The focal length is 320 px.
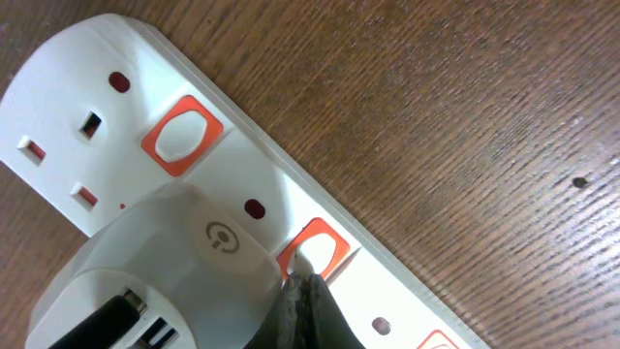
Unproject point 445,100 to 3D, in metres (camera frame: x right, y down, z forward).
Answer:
(0.046, -0.024, 0.104)

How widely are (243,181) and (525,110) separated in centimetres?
9.3

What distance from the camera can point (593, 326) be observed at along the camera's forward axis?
0.114m

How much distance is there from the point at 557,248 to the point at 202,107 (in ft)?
0.424

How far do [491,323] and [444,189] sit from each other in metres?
0.058

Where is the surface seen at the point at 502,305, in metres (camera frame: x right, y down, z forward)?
(0.074, 0.050, 0.118)

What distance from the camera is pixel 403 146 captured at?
4.31 inches

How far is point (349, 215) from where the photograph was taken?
113mm

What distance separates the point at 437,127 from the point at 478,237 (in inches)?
1.71

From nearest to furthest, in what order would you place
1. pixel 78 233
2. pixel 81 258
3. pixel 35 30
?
pixel 81 258 < pixel 35 30 < pixel 78 233

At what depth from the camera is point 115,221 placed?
0.076m

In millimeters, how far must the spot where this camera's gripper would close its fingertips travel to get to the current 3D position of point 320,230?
18

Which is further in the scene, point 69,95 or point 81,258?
point 69,95

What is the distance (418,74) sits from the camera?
0.338 feet

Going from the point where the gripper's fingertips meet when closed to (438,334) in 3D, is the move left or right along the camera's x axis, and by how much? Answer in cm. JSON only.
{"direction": "right", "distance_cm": 4.3}

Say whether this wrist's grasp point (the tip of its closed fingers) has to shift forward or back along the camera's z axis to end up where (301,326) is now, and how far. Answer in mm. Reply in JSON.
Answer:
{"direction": "back", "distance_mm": 27}

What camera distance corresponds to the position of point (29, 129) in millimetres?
102

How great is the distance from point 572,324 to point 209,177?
0.140 metres

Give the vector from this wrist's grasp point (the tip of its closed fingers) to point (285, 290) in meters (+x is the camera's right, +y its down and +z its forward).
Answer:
(-0.005, -0.005, -0.015)

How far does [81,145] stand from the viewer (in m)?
0.100

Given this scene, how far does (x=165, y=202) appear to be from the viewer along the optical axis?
7.5 cm

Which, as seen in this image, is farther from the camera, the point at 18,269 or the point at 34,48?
the point at 18,269

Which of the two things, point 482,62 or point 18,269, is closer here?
point 482,62

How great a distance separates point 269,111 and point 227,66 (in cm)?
2.2

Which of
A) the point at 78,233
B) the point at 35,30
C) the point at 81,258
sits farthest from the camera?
the point at 78,233

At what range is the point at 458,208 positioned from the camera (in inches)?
4.40

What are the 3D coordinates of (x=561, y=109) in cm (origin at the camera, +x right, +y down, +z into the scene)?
(8.1, -2.0, 9.9)
